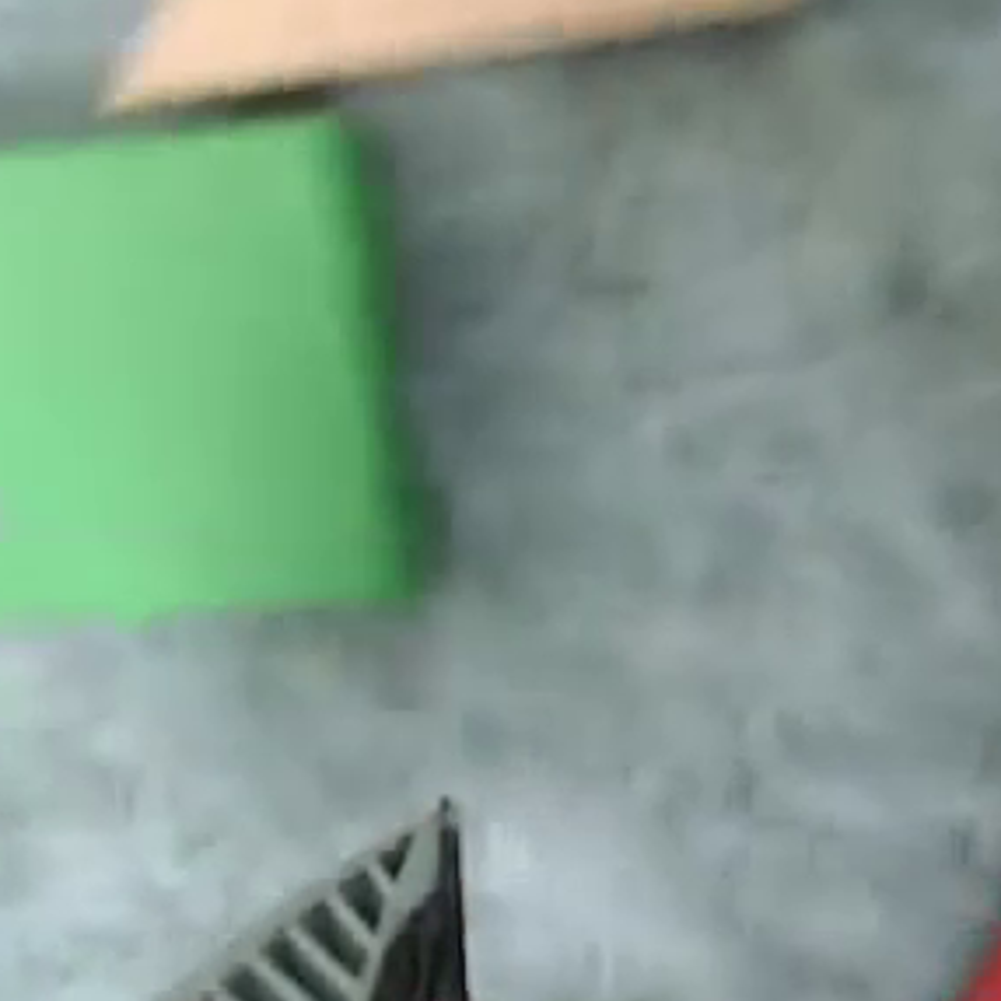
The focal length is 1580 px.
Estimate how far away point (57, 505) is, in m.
0.12
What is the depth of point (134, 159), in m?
0.11
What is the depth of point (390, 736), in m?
0.13
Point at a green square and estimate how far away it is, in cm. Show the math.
Location: (141, 320)
Edge pixels: (122, 133), (173, 610)
Span in pixels = sqrt((173 - 122)^2 + (610 - 133)^2) = 480 px
Real span: about 3.4 cm
Distance from the camera = focal length * real span / span in pixels = 1580 * 3.4 / 480 = 11.2 cm
